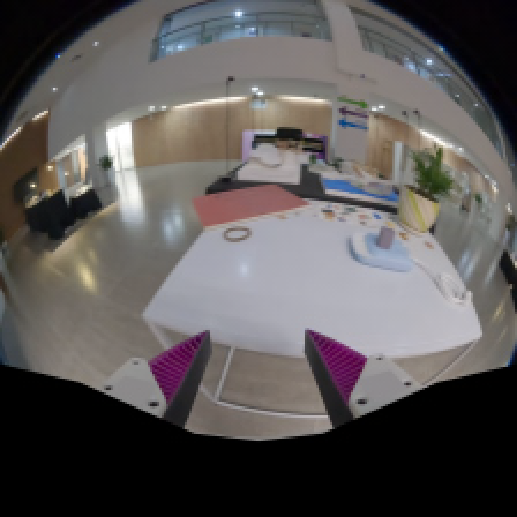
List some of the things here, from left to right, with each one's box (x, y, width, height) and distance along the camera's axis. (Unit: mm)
1. potted green plant: [97, 155, 16, 18]; 3916 mm
2. red mat: [192, 185, 117, 43]; 653 mm
3. black chair: [275, 127, 27, 14]; 3398 mm
4. blue board: [321, 178, 78, 25]; 931 mm

